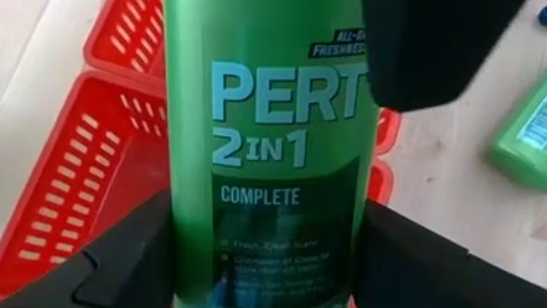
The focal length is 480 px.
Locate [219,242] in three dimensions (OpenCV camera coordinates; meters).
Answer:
(-0.010, 0.016, 0.087)

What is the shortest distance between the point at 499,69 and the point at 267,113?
9.72 inches

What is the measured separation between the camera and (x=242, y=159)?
3.15 inches

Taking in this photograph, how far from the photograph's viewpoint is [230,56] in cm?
7.4

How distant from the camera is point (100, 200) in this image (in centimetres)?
25.6

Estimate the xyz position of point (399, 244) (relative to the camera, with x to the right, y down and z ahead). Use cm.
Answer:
(2.0, 1.5, 8.2)

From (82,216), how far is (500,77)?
24.5cm

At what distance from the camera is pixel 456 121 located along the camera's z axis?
27.5 cm

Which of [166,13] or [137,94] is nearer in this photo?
[166,13]

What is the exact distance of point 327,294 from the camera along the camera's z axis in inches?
3.70

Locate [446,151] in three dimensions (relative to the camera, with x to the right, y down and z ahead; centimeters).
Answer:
(9.3, -0.2, 27.1)

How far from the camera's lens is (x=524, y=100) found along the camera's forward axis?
0.263 m

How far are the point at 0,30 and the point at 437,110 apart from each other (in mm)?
275

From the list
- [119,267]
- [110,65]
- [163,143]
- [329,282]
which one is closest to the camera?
[119,267]

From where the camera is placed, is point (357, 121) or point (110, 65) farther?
point (110, 65)

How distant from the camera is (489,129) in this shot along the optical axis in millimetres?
274

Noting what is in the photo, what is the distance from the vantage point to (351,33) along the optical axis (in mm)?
75

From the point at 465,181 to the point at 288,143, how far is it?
213mm

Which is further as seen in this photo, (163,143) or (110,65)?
(163,143)

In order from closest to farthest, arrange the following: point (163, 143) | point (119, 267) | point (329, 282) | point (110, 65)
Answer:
point (119, 267), point (329, 282), point (110, 65), point (163, 143)

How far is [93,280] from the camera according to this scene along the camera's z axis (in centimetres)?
6.3

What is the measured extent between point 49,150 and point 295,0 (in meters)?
0.176

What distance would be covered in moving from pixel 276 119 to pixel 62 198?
0.184 m
